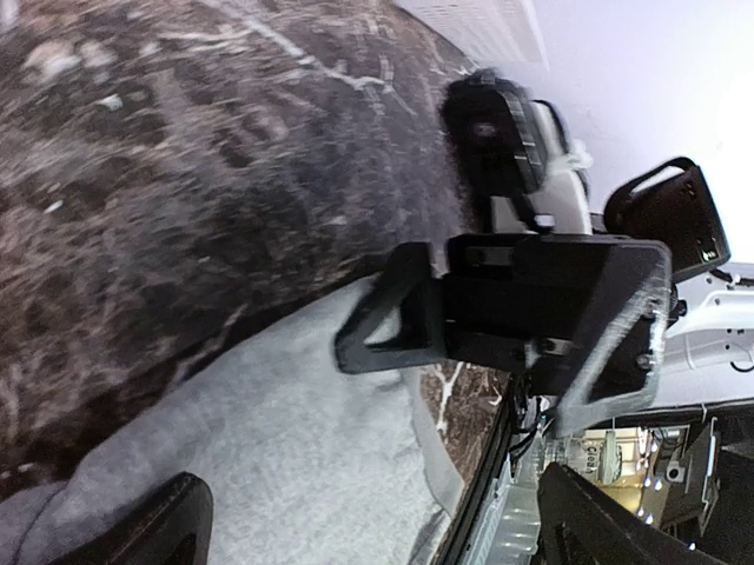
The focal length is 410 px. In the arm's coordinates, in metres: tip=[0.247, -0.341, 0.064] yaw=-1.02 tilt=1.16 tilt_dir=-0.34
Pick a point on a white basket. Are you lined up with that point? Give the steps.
White basket: pixel (496, 32)
Spot straight below the gripper: (249, 471)
Offset right in the picture ≈ 0.206 m
Offset up in the picture ≈ 0.332 m
Picture right, in the arm's axes = (cos(yaw), sin(yaw)) = (cos(-1.02), sin(-1.02)) = (0.523, -0.852)
Picture up, in the arm's axes = (-sin(yaw), cos(yaw)) = (0.852, 0.523)
Move = offset right · picture right + offset up · picture up = 0.206 · (0.523, -0.852) + 0.332 · (0.852, 0.523) = (0.391, -0.002) m
New position = tip + move = (0.247, -0.341) + (0.391, -0.002) = (0.638, -0.343) m
Length of the move = √(0.391² + (-0.002)²) = 0.391 m
Lined up (within 0.02 m)? 0.391 ≥ 0.02, so no
